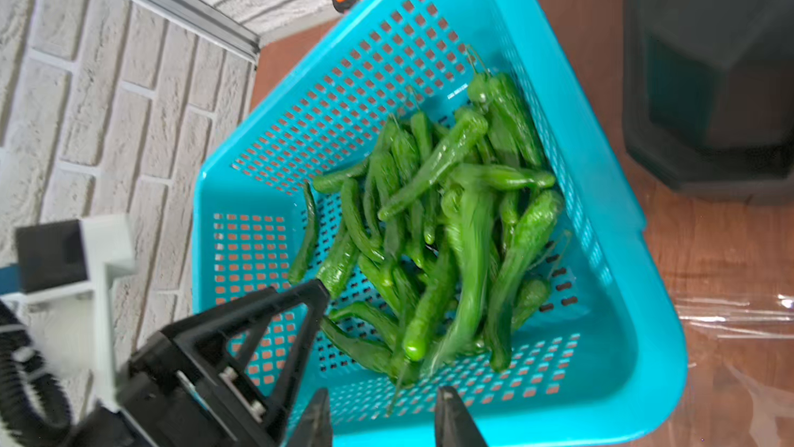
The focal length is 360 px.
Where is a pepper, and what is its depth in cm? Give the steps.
Location: (534, 229)
Opposite edges: (491, 352), (547, 190)
Size in pixels = √((547 - 491)² + (352 - 190)²) = 171 px
Actual size ≈ 9.8 cm
Depth = focal length × actual size / size in pixels = 360 × 9.8 / 171 = 20.6 cm
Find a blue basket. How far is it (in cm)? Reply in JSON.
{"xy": [591, 382], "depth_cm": 14.8}
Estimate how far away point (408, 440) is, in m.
0.18
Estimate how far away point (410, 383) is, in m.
0.24
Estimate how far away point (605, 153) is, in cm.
14.4
